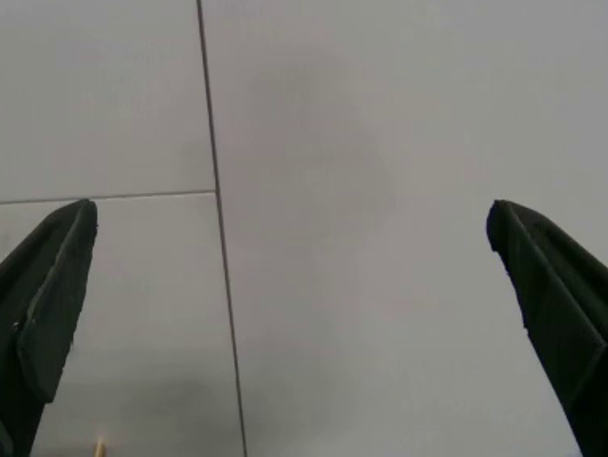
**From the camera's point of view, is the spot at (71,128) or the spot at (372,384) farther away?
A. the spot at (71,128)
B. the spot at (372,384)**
B.

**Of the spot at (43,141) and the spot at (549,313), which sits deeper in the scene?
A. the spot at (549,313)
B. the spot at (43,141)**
B.

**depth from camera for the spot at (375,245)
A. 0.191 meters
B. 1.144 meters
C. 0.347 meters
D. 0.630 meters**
C.

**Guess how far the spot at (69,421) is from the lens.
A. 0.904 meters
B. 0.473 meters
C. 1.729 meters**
B.

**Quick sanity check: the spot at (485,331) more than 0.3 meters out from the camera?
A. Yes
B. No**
A.

